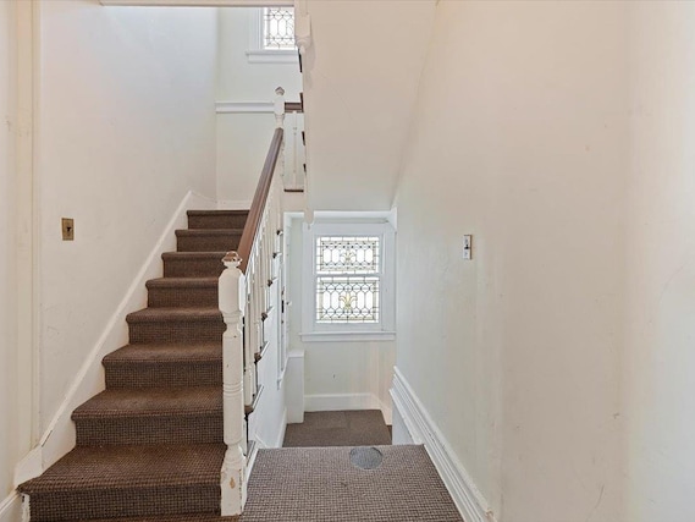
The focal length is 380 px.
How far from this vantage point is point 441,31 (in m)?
1.85

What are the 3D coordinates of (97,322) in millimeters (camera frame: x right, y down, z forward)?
(-1363, 332, 1989)

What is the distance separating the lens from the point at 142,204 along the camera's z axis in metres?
2.54

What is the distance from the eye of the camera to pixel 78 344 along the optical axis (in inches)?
71.4

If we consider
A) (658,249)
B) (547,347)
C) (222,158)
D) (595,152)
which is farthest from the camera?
(222,158)

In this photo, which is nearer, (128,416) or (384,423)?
(128,416)

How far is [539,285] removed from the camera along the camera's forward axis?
3.51 feet

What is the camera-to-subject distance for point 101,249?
2049 millimetres

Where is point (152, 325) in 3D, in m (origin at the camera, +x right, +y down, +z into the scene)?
(-1.21, 0.40, 2.28)

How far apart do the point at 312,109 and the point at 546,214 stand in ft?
5.81

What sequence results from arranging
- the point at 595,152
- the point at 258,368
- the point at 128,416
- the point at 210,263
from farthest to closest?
the point at 210,263
the point at 258,368
the point at 128,416
the point at 595,152

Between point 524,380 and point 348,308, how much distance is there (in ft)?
11.3

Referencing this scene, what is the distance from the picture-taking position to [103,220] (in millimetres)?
2055

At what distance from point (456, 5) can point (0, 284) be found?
2.17 meters

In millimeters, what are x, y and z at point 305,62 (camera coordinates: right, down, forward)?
(-238, -1118, 2122)

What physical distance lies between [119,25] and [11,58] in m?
1.02

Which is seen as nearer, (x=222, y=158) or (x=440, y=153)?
(x=440, y=153)

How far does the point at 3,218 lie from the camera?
138cm

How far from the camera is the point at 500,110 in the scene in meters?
1.29

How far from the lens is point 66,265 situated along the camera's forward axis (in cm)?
172

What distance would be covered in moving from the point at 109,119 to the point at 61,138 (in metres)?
0.51

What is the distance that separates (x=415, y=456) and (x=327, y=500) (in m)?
0.58

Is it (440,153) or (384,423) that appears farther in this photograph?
(384,423)
